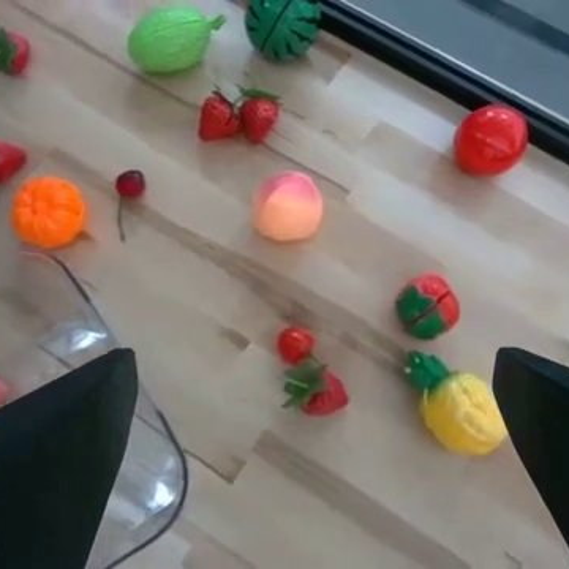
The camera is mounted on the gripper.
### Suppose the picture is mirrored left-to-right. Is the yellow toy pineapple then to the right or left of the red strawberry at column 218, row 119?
Left

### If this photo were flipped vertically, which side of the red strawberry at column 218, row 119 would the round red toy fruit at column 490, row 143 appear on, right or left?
Right

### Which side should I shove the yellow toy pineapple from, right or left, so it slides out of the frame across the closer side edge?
Left

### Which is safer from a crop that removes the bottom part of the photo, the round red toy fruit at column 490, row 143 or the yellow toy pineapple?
The round red toy fruit

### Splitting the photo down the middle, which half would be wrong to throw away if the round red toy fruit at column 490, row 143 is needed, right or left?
Right

